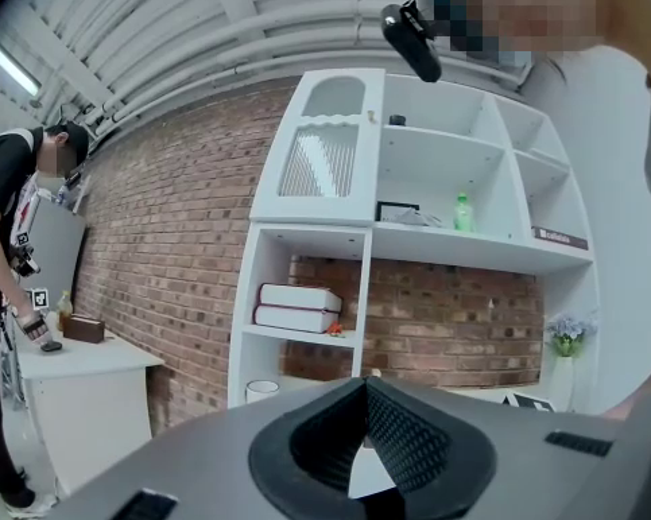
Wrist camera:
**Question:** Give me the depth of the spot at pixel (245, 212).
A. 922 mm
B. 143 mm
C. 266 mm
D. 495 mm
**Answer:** A

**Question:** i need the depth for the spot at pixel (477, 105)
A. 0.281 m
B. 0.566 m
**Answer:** B

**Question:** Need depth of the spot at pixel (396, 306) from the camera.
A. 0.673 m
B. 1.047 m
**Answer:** A

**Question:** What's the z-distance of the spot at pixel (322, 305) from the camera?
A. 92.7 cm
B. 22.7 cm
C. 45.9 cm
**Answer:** C

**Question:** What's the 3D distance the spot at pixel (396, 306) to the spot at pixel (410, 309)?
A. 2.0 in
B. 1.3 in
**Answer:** A

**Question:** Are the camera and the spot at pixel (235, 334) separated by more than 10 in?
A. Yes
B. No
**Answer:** A

